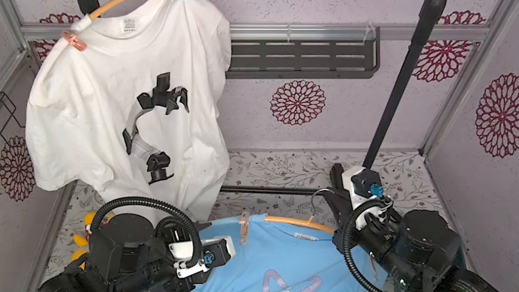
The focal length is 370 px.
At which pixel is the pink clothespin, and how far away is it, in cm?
(79, 43), 58.1 cm
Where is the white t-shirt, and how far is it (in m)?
(81, 104), 0.656 m
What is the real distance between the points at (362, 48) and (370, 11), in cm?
8.7
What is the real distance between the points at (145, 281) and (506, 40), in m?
1.032
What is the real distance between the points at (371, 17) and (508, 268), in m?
0.710
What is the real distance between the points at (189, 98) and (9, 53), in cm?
50.1
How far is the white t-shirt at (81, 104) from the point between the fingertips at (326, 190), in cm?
45.6
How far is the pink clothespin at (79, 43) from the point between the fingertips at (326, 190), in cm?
46.8
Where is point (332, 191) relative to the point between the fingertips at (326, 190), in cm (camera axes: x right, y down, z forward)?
0.4, 0.2, -2.0
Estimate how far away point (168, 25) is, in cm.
70.9
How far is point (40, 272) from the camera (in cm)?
98.6
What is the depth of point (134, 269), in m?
0.466
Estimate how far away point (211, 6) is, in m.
0.738
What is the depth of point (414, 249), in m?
0.474
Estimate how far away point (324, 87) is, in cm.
111.0
